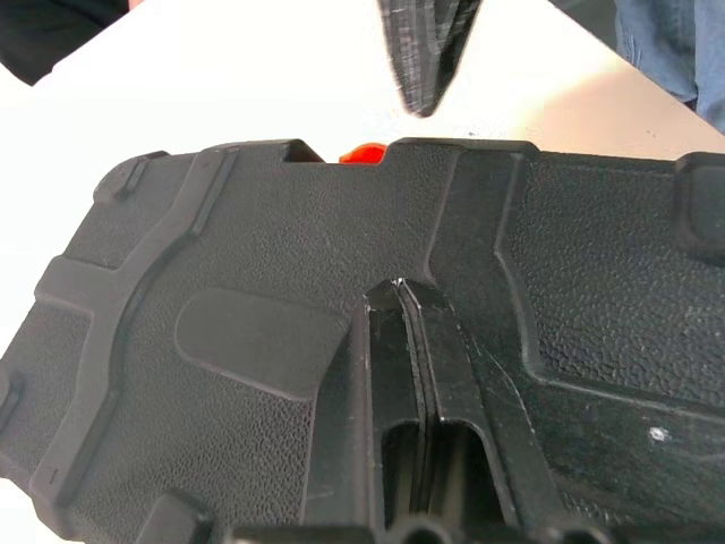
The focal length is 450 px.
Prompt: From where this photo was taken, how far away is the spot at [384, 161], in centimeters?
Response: 13.7cm, roughly.

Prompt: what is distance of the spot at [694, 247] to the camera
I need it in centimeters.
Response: Looks like 10.0cm.

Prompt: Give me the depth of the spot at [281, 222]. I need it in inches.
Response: About 5.9in.

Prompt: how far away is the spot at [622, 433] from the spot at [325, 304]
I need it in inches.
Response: I get 3.0in.

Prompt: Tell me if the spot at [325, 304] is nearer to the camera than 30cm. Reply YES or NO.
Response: YES.

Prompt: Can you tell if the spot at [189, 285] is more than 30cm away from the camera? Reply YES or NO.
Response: NO.

